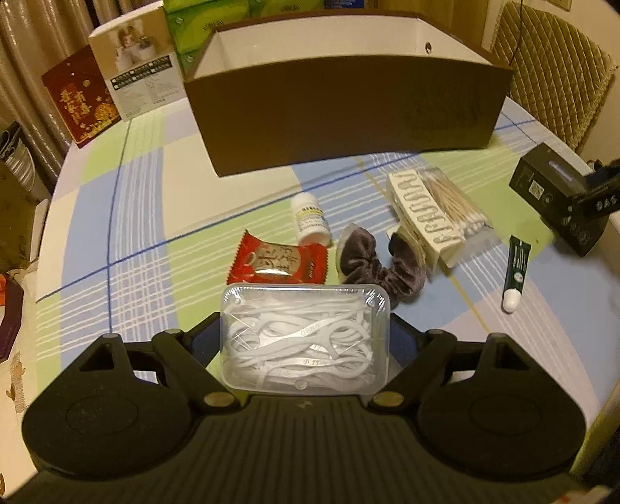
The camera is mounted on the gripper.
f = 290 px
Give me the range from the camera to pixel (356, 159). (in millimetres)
Close to 296 millimetres.
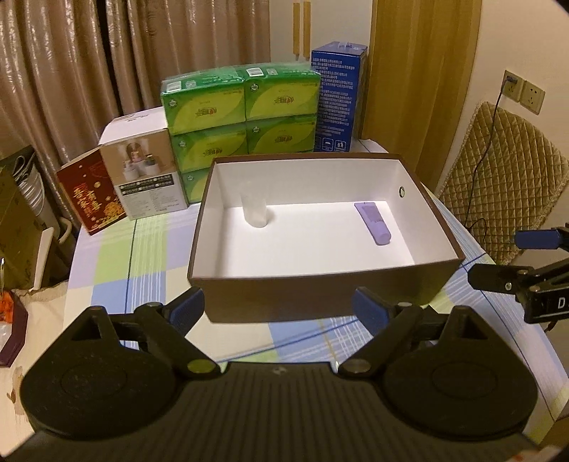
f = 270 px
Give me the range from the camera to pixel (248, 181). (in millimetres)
Close to 463 millimetres.
